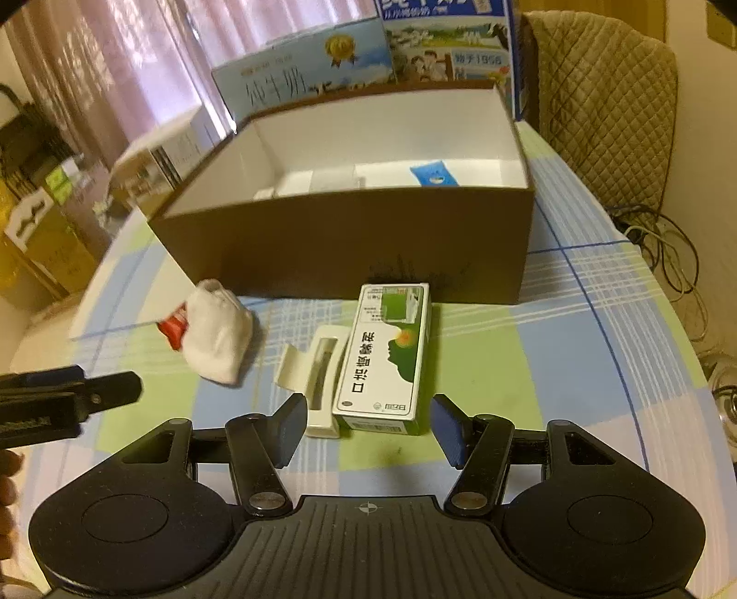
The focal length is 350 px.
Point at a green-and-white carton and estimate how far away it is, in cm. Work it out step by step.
Pixel: (387, 360)
Edge pixels: (346, 351), (422, 359)
Size in the image = √((422 − 346)² + (359 − 351)²) = 76 px
True size ≈ 5.5 cm
Depth = focal length × true size ÷ size in the image = 350 × 5.5 ÷ 76 = 25.3 cm
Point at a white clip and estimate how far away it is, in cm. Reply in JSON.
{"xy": [320, 378], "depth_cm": 24.5}
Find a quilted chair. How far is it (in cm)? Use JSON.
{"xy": [599, 92], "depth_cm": 44.8}
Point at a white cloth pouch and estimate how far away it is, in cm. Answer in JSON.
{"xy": [217, 332], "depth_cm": 28.3}
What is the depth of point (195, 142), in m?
0.478
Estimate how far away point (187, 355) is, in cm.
30.3
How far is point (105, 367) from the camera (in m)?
0.347
